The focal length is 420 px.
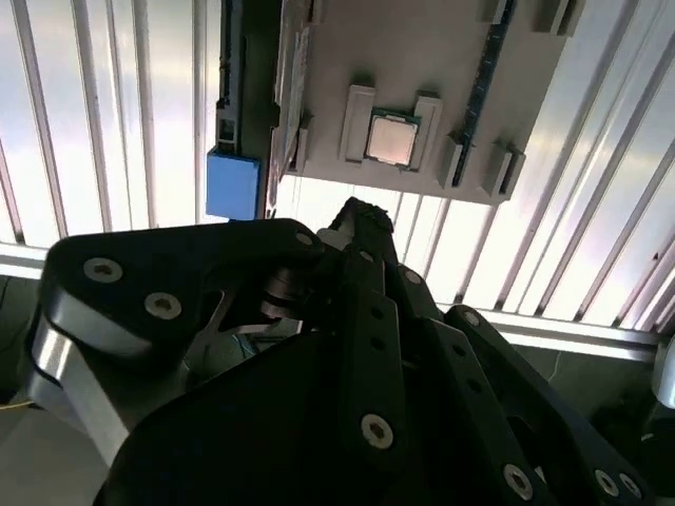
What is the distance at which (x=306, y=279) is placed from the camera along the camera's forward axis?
109 mm

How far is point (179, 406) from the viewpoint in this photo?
6.2 cm

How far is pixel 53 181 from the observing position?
342mm

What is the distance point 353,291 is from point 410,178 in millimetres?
242

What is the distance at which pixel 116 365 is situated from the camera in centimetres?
6.9

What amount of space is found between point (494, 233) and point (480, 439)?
0.31m

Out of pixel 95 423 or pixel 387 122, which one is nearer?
pixel 95 423

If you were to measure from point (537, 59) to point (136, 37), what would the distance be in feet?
0.90

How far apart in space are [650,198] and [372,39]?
259 mm

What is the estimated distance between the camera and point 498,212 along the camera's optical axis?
34.7 cm

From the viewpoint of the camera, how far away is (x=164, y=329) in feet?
0.22

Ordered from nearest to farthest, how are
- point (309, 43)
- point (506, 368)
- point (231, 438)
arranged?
point (231, 438)
point (506, 368)
point (309, 43)

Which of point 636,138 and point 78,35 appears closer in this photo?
point 78,35

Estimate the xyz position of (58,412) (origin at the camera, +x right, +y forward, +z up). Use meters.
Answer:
(-0.054, 0.080, -0.031)

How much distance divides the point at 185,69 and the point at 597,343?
44.8 cm

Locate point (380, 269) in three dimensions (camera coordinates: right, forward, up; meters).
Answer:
(0.013, 0.118, -0.005)

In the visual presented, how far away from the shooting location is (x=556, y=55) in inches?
11.02

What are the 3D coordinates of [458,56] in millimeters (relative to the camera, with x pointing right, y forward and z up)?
(83, 280, 131)

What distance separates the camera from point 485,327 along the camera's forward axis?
0.388 feet

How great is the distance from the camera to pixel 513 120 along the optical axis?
0.30 meters

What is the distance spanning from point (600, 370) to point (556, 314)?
12.4cm

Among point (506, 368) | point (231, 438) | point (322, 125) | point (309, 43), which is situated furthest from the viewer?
point (322, 125)

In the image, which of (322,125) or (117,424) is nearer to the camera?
(117,424)
